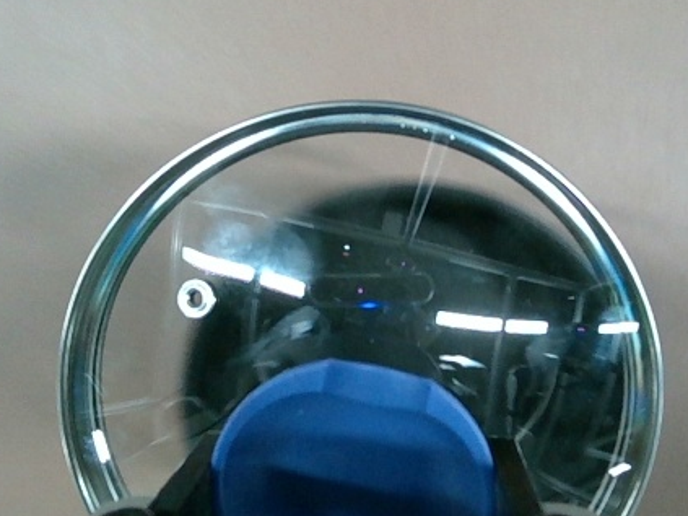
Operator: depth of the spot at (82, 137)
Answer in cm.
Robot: The spot at (82, 137) sits about 31.3 cm away.
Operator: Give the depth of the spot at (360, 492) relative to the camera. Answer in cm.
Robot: Roughly 13.7 cm.
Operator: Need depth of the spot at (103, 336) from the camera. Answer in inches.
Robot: 7.3 in, roughly.
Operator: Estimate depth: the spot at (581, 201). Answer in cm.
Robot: About 17.6 cm from the camera.
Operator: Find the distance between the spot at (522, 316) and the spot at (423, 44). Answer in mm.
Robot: I get 152 mm.
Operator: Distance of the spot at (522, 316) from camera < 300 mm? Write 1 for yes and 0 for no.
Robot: 1
